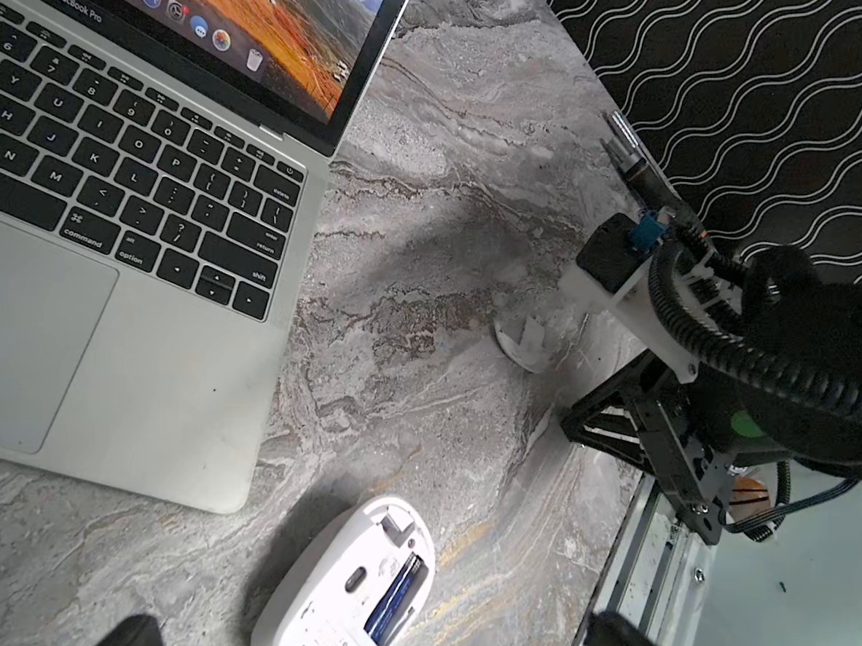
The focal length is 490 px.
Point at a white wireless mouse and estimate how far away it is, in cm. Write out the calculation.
Pixel: (344, 605)
Edges: (293, 567), (395, 645)
Span in the image = sqrt((395 - 293)^2 + (645 - 567)^2) = 128 px
True span ≈ 5.9 cm
Depth = focal length * true span / span in the image = 490 * 5.9 / 128 = 22.6 cm
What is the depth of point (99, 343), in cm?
21.7
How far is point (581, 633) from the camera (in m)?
0.312
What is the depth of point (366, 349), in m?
0.295
